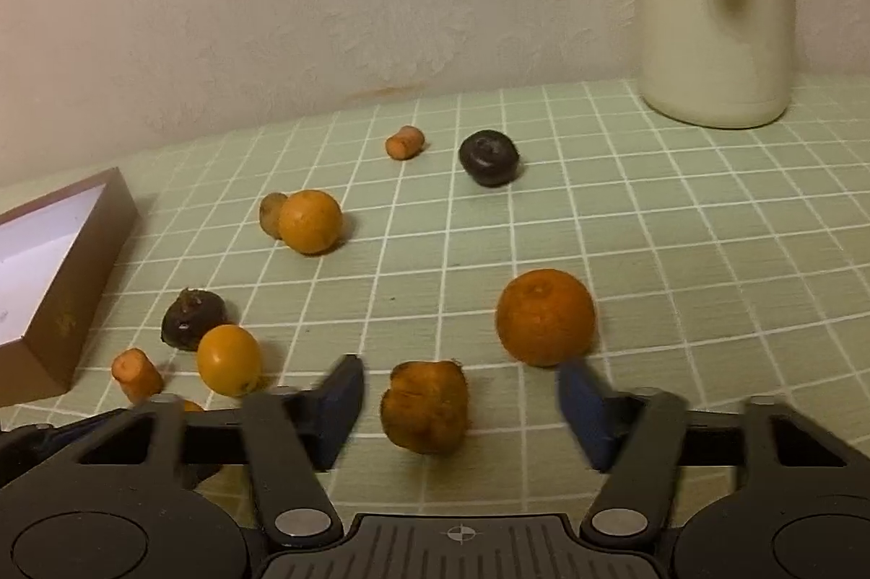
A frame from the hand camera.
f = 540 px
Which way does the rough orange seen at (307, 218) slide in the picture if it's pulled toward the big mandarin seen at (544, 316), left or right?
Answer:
Right.
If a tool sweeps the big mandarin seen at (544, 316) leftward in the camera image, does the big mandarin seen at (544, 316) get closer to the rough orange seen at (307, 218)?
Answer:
Yes.
